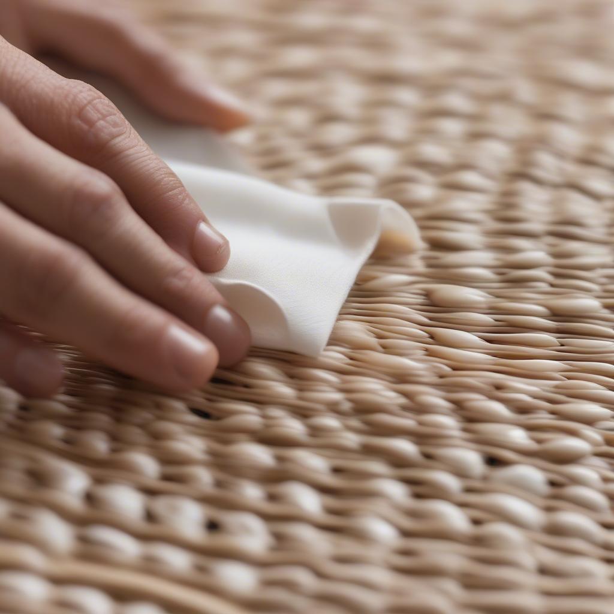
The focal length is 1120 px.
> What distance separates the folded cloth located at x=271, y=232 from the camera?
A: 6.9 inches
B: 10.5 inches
B
